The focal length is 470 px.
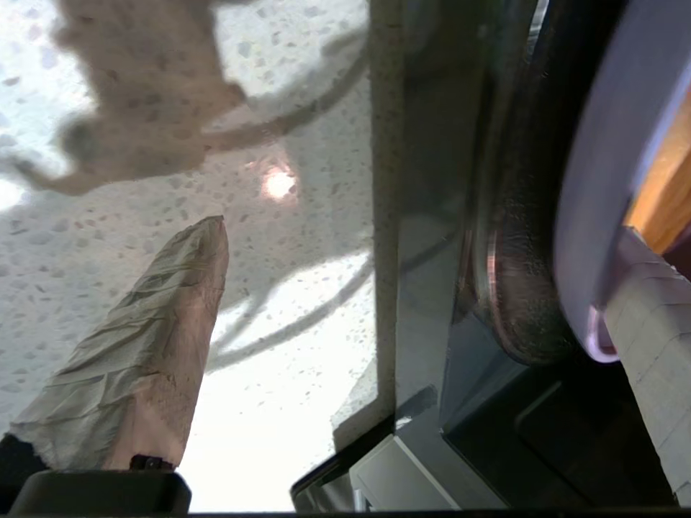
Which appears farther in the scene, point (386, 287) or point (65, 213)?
point (386, 287)

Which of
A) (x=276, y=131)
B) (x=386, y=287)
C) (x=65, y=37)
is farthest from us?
(x=386, y=287)

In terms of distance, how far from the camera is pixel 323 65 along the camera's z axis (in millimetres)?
141

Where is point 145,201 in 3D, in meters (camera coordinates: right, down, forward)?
(-0.055, -0.016, 0.133)

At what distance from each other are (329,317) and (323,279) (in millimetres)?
24

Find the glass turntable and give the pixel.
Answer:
(523, 288)

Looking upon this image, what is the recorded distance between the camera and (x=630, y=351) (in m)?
0.102

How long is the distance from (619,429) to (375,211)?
154 mm

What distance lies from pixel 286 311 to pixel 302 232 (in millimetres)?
37

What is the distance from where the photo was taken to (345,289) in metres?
0.206

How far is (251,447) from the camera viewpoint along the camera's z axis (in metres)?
0.230

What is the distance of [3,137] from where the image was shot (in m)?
0.107

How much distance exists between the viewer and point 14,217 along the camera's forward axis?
116 mm

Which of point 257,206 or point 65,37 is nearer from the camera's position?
point 65,37

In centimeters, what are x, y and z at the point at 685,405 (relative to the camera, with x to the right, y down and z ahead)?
(6.1, 2.6, 8.1)

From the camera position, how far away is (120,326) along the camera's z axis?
89mm

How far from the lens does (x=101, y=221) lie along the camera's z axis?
12.9 centimetres

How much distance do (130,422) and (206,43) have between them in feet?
0.303
